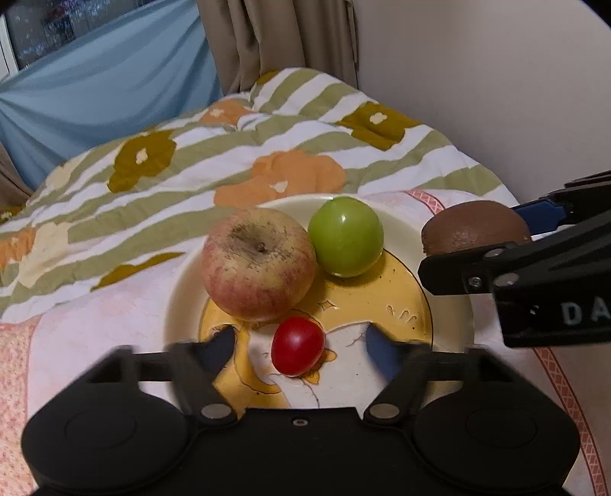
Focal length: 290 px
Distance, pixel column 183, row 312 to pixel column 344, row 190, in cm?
Close to 45.2 centimetres.

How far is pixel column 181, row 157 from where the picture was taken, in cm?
It's about 65.1 centimetres away.

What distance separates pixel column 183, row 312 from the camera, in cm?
That's 18.6 centimetres.

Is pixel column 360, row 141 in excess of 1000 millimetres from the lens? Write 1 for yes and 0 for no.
0

